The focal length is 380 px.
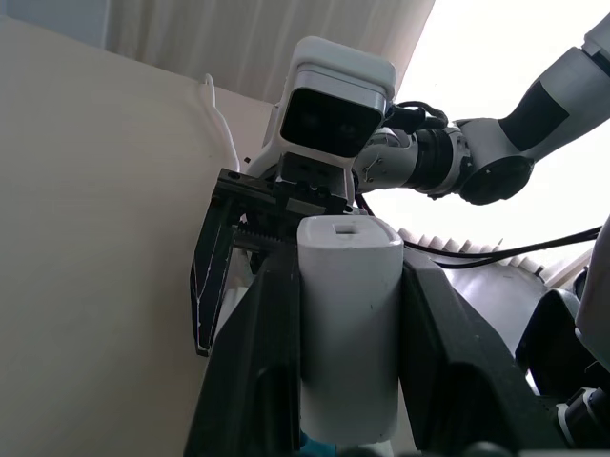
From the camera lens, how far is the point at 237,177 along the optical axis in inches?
7.51

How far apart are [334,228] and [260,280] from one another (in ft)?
0.070

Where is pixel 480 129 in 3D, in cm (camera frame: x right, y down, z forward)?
(14.5, -8.5, 30.6)

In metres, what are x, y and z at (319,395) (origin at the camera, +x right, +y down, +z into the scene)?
(0.003, 0.036, 0.080)

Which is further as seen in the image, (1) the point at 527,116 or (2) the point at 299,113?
(1) the point at 527,116

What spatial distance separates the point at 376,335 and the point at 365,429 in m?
0.022

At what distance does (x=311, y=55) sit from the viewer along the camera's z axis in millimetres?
150

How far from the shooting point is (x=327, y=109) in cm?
15.7

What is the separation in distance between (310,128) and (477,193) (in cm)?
20.5

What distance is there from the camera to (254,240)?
0.614 feet

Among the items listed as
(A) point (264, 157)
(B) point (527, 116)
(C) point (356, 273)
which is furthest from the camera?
(B) point (527, 116)

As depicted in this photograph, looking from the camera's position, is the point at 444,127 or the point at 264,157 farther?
the point at 444,127

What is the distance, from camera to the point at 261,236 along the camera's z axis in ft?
0.619

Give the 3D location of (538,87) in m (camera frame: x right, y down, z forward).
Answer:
(0.178, -0.110, 0.280)

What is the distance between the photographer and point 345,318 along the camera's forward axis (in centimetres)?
7.5

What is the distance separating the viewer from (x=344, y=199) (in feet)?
0.615

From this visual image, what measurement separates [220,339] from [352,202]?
0.468ft

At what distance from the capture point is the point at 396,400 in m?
0.083

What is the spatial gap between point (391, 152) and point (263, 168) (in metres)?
0.120

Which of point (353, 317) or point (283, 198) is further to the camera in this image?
point (283, 198)

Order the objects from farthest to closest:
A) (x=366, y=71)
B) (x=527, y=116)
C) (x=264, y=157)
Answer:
(x=527, y=116), (x=264, y=157), (x=366, y=71)

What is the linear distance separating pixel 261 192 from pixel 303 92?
2.18 inches

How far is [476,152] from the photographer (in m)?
0.300
